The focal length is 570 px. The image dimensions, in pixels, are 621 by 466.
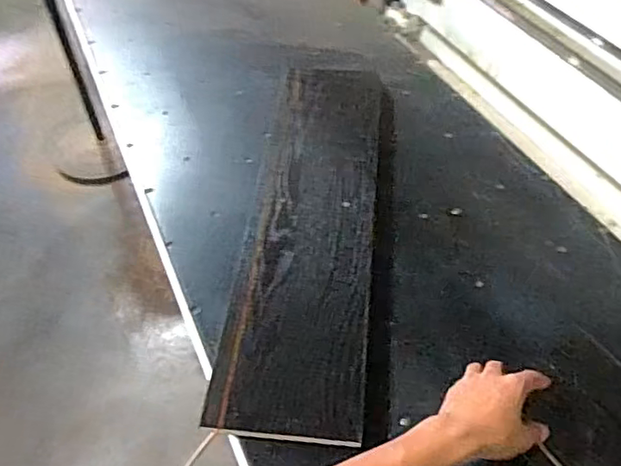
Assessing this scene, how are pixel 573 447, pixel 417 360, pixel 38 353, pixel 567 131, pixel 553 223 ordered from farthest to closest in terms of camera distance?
pixel 38 353 > pixel 567 131 > pixel 553 223 > pixel 417 360 > pixel 573 447

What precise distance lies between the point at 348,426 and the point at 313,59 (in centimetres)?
72.6

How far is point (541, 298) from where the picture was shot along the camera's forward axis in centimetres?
74.2

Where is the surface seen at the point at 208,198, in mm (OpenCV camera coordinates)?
(-159, -54, 883)

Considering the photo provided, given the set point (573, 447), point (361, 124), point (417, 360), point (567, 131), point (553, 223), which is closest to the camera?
point (573, 447)

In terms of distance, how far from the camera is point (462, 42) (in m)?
1.395

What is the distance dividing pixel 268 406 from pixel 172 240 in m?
0.319

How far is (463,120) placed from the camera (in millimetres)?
994

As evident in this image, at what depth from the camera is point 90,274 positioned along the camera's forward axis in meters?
1.890

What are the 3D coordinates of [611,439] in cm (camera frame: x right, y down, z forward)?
(31.9, 21.9, 60.4)

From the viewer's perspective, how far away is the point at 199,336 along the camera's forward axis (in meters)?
0.711

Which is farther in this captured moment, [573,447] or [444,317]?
[444,317]

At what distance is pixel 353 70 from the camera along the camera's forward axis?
1.045 m

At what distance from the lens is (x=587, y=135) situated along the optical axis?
1.178m

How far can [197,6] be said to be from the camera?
128.3cm

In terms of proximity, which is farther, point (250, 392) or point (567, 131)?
point (567, 131)

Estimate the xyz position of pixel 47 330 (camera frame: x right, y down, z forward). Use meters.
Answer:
(-0.829, 0.306, 1.794)

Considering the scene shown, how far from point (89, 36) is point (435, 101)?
73.5 centimetres

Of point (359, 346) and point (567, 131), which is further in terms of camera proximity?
point (567, 131)

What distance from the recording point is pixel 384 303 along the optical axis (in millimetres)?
717

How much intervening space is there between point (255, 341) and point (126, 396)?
105.2cm

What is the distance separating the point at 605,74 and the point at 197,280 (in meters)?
0.891

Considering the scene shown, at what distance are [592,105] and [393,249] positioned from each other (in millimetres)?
644
